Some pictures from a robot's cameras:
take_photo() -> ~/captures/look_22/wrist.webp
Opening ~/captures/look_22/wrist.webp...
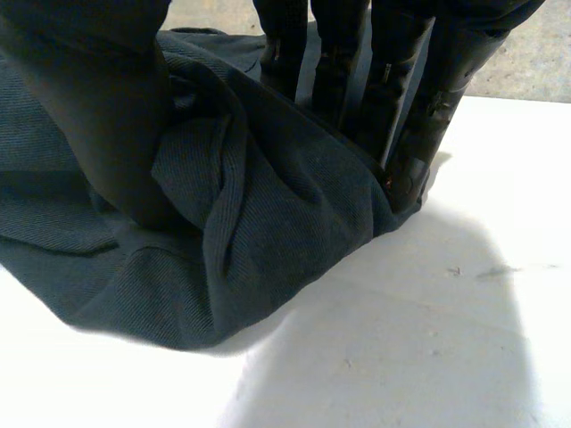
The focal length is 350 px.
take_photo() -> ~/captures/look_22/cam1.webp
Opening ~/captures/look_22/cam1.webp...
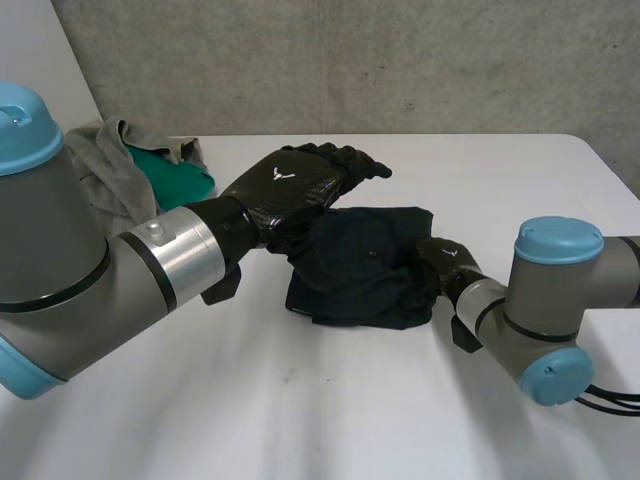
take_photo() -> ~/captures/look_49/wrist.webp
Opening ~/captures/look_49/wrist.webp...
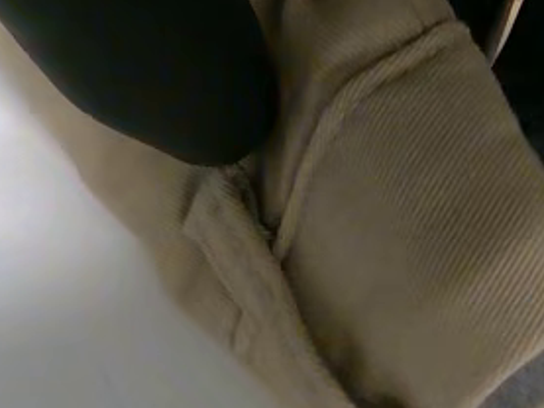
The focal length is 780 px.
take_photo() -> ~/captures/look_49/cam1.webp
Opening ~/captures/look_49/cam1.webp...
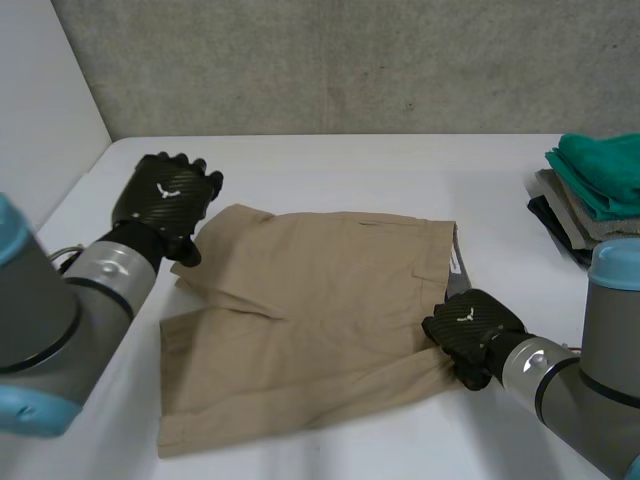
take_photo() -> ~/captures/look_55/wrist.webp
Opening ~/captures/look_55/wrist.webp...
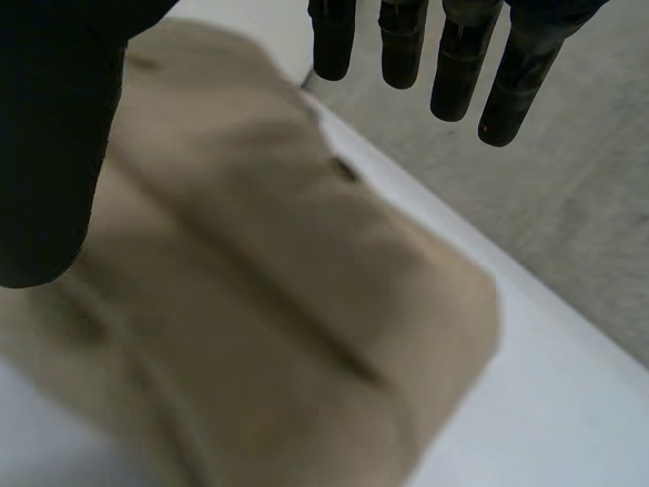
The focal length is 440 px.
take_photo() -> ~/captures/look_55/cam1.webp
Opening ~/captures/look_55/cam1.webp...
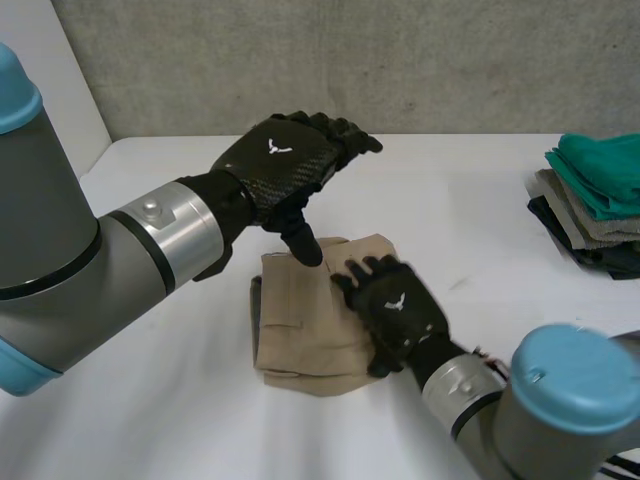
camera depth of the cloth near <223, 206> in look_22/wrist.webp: 77 mm
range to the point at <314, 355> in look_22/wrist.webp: 85 mm
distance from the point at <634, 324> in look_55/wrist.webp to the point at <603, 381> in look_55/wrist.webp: 236 mm
